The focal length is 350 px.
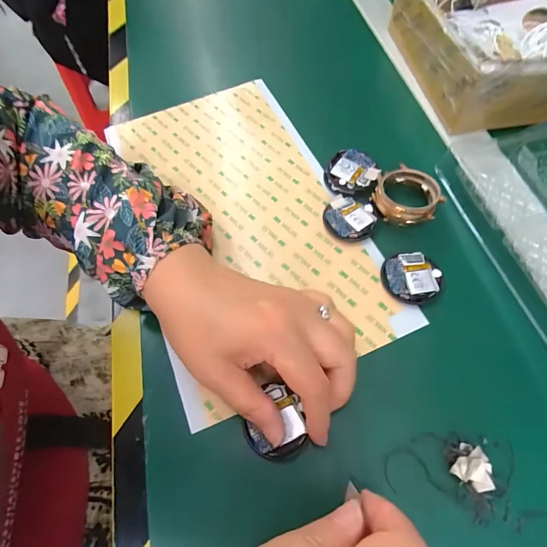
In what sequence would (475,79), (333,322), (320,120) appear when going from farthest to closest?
(320,120) > (475,79) > (333,322)

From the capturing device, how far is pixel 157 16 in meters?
0.58

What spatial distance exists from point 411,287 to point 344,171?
0.11 metres

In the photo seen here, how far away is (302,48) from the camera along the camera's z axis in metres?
0.60

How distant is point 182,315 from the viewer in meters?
0.20

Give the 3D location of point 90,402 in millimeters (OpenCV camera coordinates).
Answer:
(-177, 125, 343)

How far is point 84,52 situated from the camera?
41.96 inches

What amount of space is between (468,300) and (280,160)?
0.637 ft

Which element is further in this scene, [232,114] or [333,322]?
[232,114]

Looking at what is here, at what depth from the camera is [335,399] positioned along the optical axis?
0.21m

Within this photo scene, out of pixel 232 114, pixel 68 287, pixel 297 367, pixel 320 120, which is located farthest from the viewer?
pixel 68 287

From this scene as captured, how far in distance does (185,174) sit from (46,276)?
103.4 cm

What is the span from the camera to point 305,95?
714 mm

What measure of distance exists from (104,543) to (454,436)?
0.926 feet

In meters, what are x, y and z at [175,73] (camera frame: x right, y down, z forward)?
(-0.187, -0.384, 0.680)

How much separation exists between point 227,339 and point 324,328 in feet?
0.19

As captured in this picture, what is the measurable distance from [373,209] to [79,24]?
44.70 inches

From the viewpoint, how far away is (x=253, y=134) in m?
0.34

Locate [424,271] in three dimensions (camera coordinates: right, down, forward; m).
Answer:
(0.109, -0.002, 0.255)

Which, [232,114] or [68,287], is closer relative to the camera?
[232,114]

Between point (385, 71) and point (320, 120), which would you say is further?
point (320, 120)

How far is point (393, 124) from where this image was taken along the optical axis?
66.6 centimetres

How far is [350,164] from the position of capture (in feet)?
0.97
